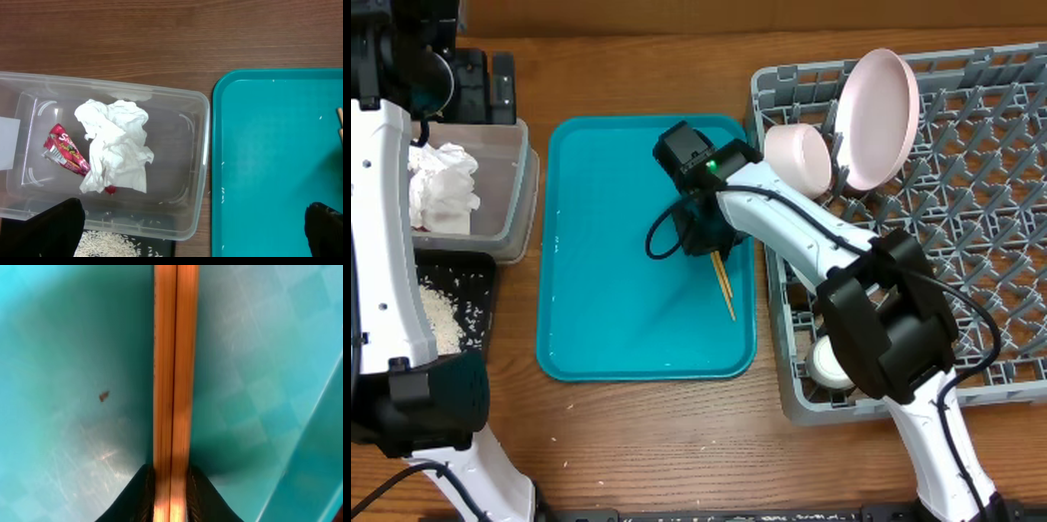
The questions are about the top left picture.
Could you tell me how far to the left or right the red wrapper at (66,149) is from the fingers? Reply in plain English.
Taken left-right from the claw, the red wrapper at (66,149) is located 19.7 cm to the left.
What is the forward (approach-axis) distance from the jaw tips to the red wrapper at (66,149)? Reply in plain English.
The red wrapper at (66,149) lies ahead of the gripper tips, along the gripper axis, by 23.1 cm.
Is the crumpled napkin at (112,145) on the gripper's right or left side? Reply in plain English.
The lateral correction needed for the crumpled napkin at (112,145) is to the left.
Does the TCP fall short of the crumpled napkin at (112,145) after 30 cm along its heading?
Nope
